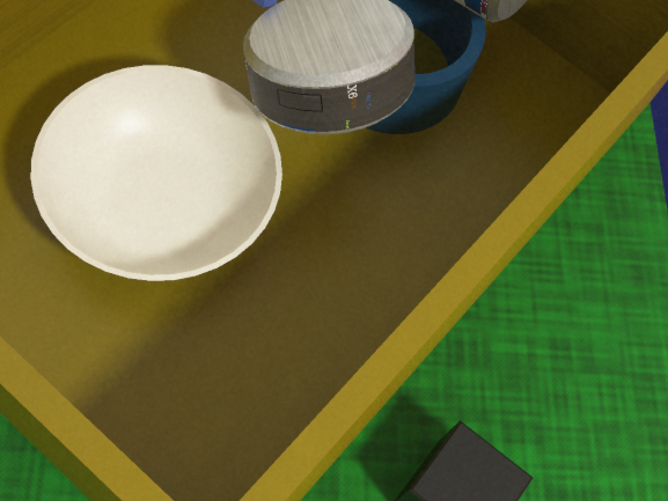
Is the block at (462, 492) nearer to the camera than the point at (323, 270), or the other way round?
The block at (462, 492)

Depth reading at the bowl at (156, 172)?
50.8 cm

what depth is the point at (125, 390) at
45.7 cm

